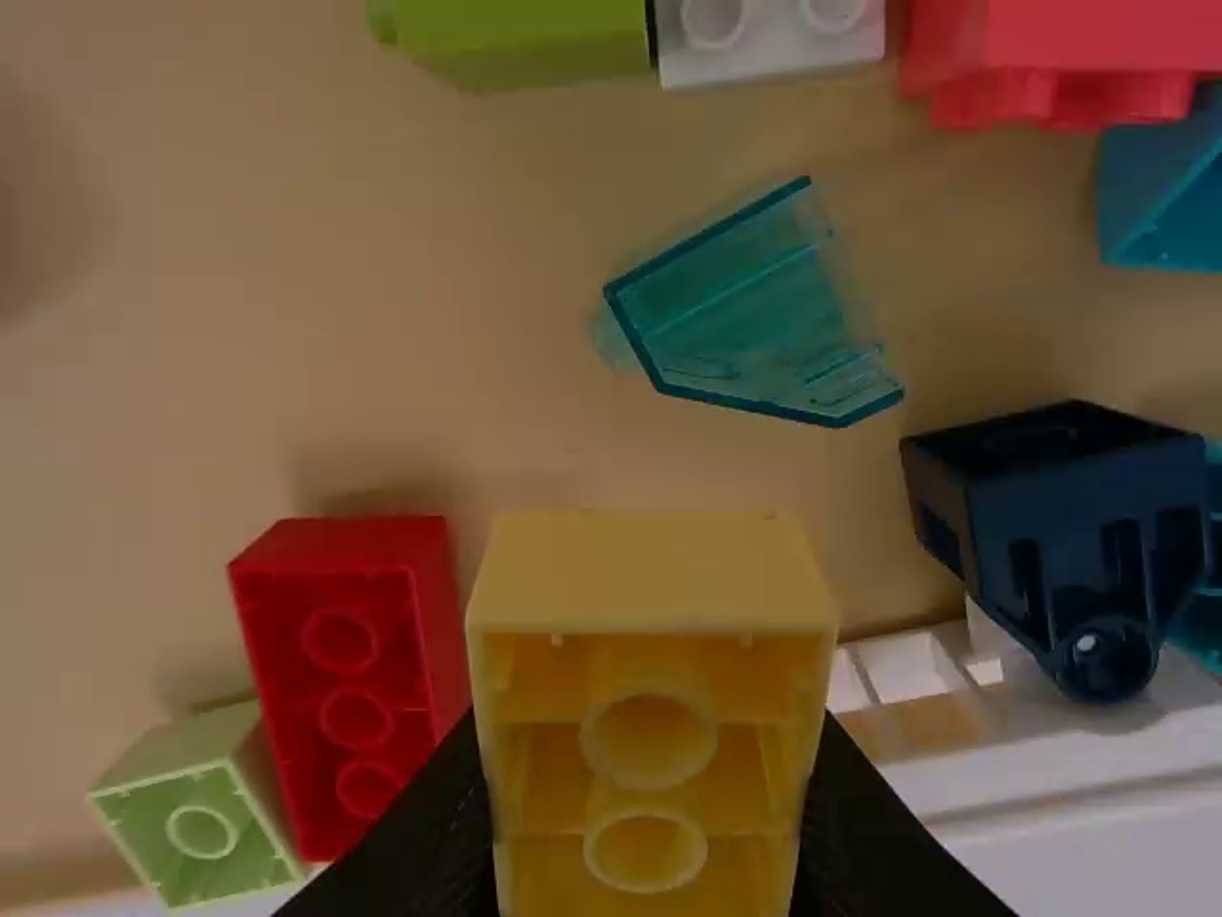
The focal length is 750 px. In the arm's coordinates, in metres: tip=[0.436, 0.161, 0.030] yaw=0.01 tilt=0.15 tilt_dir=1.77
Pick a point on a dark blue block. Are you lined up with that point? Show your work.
Dark blue block: at (1060, 537)
Spot straight below the gripper: (631, 736)
Gap right in the picture: about 0.062 m
Gap up in the picture: about 0.018 m
Picture right, in the arm's axes = (cos(yaw), sin(yaw)) = (cos(0.01), sin(0.01)) = (1.000, 0.010)
Picture up, in the arm's axes = (-sin(yaw), cos(yaw)) = (-0.010, 1.000)
Move = gap right * picture right + gap up * picture up = 0.062 * (1.000, 0.010) + 0.018 * (-0.010, 1.000) = (0.062, 0.019) m
Target = tip + move = (0.436, 0.161) + (0.062, 0.019) = (0.498, 0.180) m
Distance to move = sqrt(0.062^2 + 0.019^2) = 0.065 m
Lined up (within 0.02 m)? 0.065 >= 0.02, so no
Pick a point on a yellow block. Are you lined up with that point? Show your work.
Yellow block: at (650, 575)
Spot straight below the gripper: (631, 736)
Gap right in the picture: about 0.002 m
Gap up in the picture: about 0.031 m
Picture right, in the arm's axes = (cos(yaw), sin(yaw)) = (cos(0.01), sin(0.01)) = (1.000, 0.010)
Picture up, in the arm's axes = (-sin(yaw), cos(yaw)) = (-0.010, 1.000)
Move = gap right * picture right + gap up * picture up = 0.002 * (1.000, 0.010) + 0.031 * (-0.010, 1.000) = (0.002, 0.031) m
Target = tip + move = (0.436, 0.161) + (0.002, 0.031) = (0.438, 0.192) m
Distance to move = sqrt(0.002^2 + 0.031^2) = 0.031 m
Lined up (within 0.02 m)? 0.031 >= 0.02, so no
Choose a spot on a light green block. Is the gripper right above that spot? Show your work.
Light green block: at (197, 812)
Spot straight below the gripper: (631, 736)
Gap right in the picture: about -0.087 m
Gap up in the picture: about -0.048 m
Picture right, in the arm's axes = (cos(yaw), sin(yaw)) = (cos(0.01), sin(0.01)) = (1.000, 0.010)
Picture up, in the arm's axes = (-sin(yaw), cos(yaw)) = (-0.010, 1.000)
Move = gap right * picture right + gap up * picture up = -0.087 * (1.000, 0.010) + (-0.048) * (-0.010, 1.000) = (-0.087, -0.049) m
Target = tip + move = (0.436, 0.161) + (-0.087, -0.049) = (0.349, 0.112) m
Distance to move = sqrt((-0.087)^2 + (-0.049)^2) = 0.100 m
Lined up (within 0.02 m)? 0.100 >= 0.02, so no
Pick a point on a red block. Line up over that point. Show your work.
Red block: at (354, 669)
Spot straight below the gripper: (631, 736)
Gap right in the picture: about -0.049 m
Gap up in the picture: about -0.011 m (measured in the arm's xy plane; from this camera angle, the point appears above the landing spot)
Picture right, in the arm's axes = (cos(yaw), sin(yaw)) = (cos(0.01), sin(0.01)) = (1.000, 0.010)
Picture up, in the arm's axes = (-sin(yaw), cos(yaw)) = (-0.010, 1.000)
Move = gap right * picture right + gap up * picture up = -0.049 * (1.000, 0.010) + (-0.011) * (-0.010, 1.000) = (-0.049, -0.011) m
Target = tip + move = (0.436, 0.161) + (-0.049, -0.011) = (0.387, 0.150) m
Distance to move = sqrt((-0.049)^2 + (-0.011)^2) = 0.050 m
Lined up to begin with (within 0.02 m)? 0.050 >= 0.02, so no
